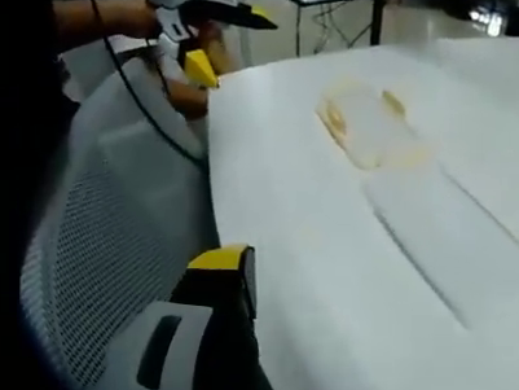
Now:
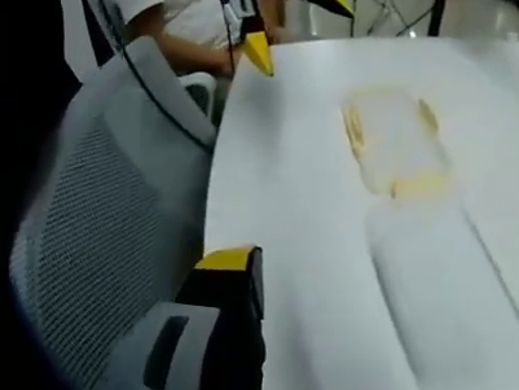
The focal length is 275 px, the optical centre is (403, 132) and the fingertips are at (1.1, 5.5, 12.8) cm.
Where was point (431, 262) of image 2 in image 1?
[429, 213]
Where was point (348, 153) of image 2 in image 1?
[332, 142]
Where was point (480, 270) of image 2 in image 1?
[474, 216]
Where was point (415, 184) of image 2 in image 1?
[397, 156]
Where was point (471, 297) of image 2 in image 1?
[474, 235]
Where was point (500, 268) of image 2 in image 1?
[492, 212]
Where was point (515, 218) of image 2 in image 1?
[491, 172]
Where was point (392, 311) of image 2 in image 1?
[409, 258]
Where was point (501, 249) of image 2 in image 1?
[488, 197]
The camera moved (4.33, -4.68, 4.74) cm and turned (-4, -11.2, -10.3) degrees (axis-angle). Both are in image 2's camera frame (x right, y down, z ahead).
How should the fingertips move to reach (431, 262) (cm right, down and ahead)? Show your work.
In image 1: (429, 213)
Lens distortion: too large to triangulate
Depth ≈ 23.6 cm
Right of the camera ≈ 2.6 cm
Down from the camera ≈ 12.2 cm
Offset = (right, down, depth) - fingertips = (2.6, 12.2, 23.6) - (1.1, 5.5, 12.8) = (1.5, 6.7, 10.8) cm
If I closed now, would that point be between the fingertips? no
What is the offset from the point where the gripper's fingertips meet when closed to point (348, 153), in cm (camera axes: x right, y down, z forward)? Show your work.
In image 1: (332, 142)
Lens distortion: small
Without the rotation = (332, 142) rotated by (4, 11.2, 10.3) degrees = (388, 115)
Shift in x = 388 - 348 = 40 px
Pixels from centre = 388 - 403 = -15 px
Depth = (focal length * move right - pixels from centre * move ahead) / shift = (275 * 4.33 - (-15) * 4.74) / 40 = (1190.75 - (-71.1)) / 40 = 1261.85 / 40 = 31.5 cm
Right of the camera = (x - centre x) * depth / focal length = (348 - 403) * 31.5 / 275 = -6.3 cm
Down from the camera = (y - centre y) * depth / focal length = (153 - 132) * 31.5 / 275 = 2.4 cm
Offset = (right, down, depth) - fingertips = (-6.3, 2.4, 31.5) - (1.1, 5.5, 12.8) = (-7.4, -3.1, 18.7) cm
If I closed now, would that point be between the fingertips? no
